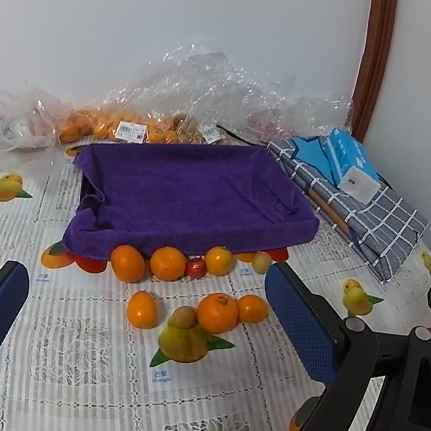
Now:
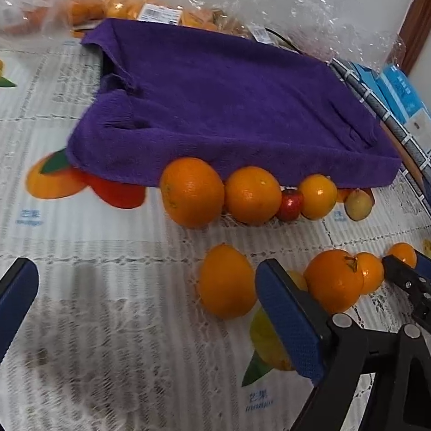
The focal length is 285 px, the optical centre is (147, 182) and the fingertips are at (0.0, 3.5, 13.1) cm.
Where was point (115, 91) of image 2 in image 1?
[86, 209]
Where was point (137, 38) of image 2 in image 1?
[111, 157]
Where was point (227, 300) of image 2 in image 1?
[137, 318]
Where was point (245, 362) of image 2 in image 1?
[152, 354]
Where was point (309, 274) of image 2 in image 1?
[198, 308]
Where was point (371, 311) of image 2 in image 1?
[263, 334]
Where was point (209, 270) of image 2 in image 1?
[130, 303]
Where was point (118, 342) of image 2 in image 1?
[84, 337]
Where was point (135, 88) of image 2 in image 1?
[104, 200]
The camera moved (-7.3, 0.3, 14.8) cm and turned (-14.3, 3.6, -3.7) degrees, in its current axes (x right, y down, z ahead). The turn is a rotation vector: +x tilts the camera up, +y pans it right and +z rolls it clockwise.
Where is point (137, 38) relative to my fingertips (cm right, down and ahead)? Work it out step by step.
Match in image 1: (111, 157)
Lens distortion: large, but it has little effect on this depth
With the camera's turn undone = (111, 157) rotated by (14.3, -3.6, 3.7) degrees = (94, 78)
Parallax in x = 94 - 137 = -43 px
Pixels from centre = 94 - 147 = -53 px
Depth = (focal length * move right - pixels from centre * move ahead) / parallax = (285 * (-7.3) - (-53) * 14.8) / (-43) = (-2080.5 - (-784.4)) / (-43) = -1296.1 / (-43) = 30.1 cm
Right of the camera ~ -1.1 cm
Down from the camera ~ -16.8 cm
From the fingertips = (right, down, depth) - fingertips = (-1.1, -16.8, 30.1) - (0.0, 3.5, 13.1) = (-1.1, -20.3, 17.0) cm
Between the fingers? no
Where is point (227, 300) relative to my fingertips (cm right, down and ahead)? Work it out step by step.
Match in image 1: (137, 318)
Lens distortion: too large to triangulate
Estimated depth ~ 13.0 cm
Right of the camera ~ 4.0 cm
Down from the camera ~ 5.9 cm
From the fingertips = (right, down, depth) - fingertips = (4.0, 5.9, 13.0) - (0.0, 3.5, 13.1) = (4.0, 2.4, -0.1) cm
Between the fingers? no
